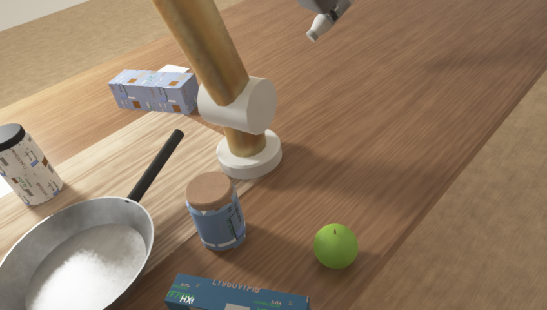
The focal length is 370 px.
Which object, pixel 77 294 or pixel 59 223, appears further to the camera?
pixel 59 223

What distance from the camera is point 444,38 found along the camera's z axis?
1033mm

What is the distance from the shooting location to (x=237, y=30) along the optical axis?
128.6 cm

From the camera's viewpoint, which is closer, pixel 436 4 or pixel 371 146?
pixel 371 146

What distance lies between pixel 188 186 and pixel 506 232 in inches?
50.73

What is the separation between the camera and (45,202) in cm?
73.0

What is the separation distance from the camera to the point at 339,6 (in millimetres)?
883

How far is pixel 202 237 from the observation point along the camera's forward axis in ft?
1.86

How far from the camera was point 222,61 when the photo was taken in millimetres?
546

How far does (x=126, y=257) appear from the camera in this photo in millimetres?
595

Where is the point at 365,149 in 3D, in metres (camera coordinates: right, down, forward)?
(0.180, -0.011, 0.724)

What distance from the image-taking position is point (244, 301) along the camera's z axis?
18.73 inches

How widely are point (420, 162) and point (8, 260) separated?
0.70 m

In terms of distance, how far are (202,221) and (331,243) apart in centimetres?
18.4

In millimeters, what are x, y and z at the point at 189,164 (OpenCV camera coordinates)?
(-171, 19, 760)

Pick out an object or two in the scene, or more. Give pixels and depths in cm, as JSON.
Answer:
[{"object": "bottle", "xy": [326, 21], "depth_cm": 88.6}, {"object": "box", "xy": [155, 91], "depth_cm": 89.3}, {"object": "pan", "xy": [84, 252], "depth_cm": 61.5}, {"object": "jar", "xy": [216, 211], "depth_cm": 52.2}]

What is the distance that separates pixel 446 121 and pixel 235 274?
52.1 centimetres

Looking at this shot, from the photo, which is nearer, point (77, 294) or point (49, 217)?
point (77, 294)
